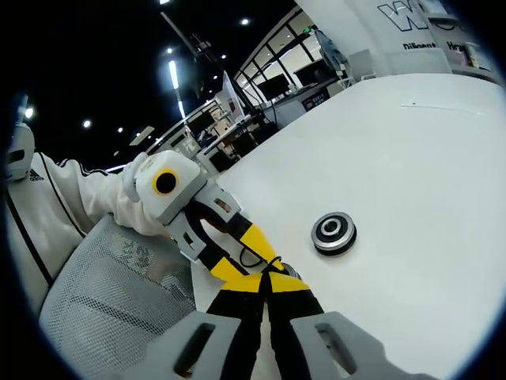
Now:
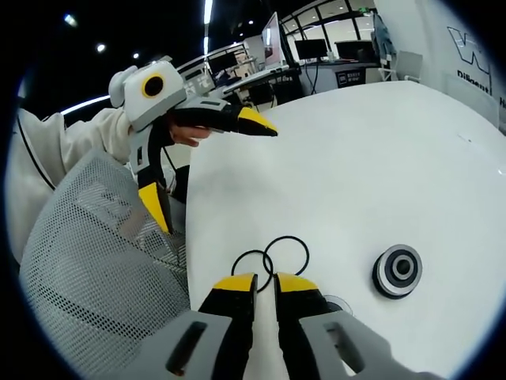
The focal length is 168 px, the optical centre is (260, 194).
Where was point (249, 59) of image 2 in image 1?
[224, 114]
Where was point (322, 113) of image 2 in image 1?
[281, 147]
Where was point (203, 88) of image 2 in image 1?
[191, 151]
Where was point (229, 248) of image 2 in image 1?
hidden
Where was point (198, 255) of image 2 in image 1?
[200, 273]
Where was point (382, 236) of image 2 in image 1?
[323, 216]
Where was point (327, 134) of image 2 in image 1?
[283, 162]
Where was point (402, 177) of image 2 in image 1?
[341, 168]
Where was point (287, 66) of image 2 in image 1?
[249, 116]
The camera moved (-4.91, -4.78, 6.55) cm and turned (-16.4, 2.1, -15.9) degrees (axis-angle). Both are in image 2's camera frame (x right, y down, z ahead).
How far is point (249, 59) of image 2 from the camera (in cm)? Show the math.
Same point in image 1: (224, 114)
Lens distortion: too large to triangulate
Depth ≈ 307.8 cm
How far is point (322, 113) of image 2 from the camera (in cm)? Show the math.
Same point in image 1: (281, 147)
Lens distortion: too large to triangulate
Depth ≈ 34.1 cm
